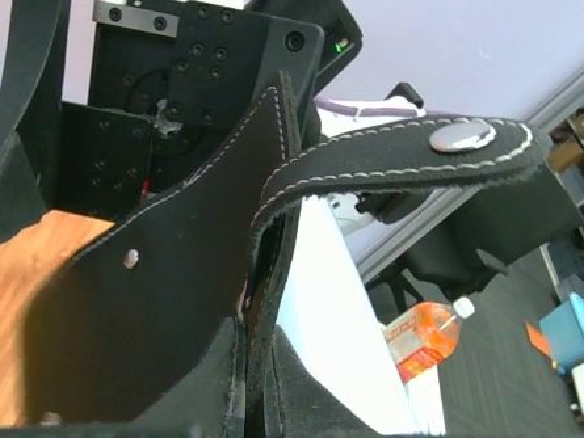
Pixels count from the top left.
| nearer item, the spot at pixel (479, 365) vs the spot at pixel (432, 49) | the spot at pixel (432, 49) |
| dist the spot at pixel (479, 365) to the black white-stitched card holder seen at (154, 300) | 330.7 centimeters |
| nearer of the spot at pixel (51, 160) and the black white-stitched card holder seen at (154, 300) | the black white-stitched card holder seen at (154, 300) |
| the spot at pixel (106, 9) z distance from camera | 24.3 centimeters |
| dist the spot at pixel (507, 418) to the spot at pixel (571, 332) | 126.6 centimeters |
| deeper object, the spot at pixel (571, 332) vs the spot at pixel (507, 418) | the spot at pixel (571, 332) |
| viewer distance to the spot at pixel (37, 209) | 23.2 centimeters |
